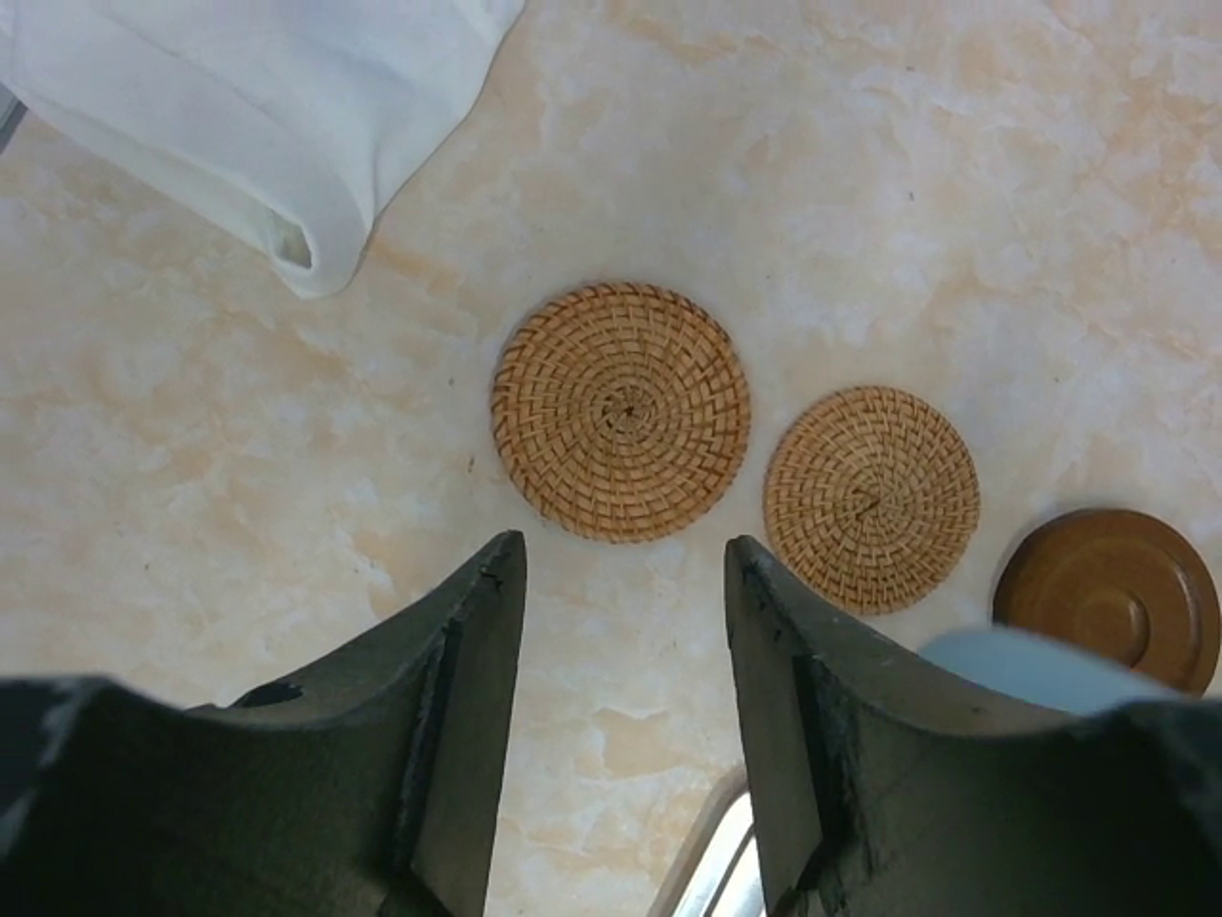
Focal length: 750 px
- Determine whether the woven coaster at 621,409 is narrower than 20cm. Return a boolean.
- True
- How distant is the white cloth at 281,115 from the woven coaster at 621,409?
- Approx. 16.9cm
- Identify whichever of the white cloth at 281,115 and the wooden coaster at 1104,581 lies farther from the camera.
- The wooden coaster
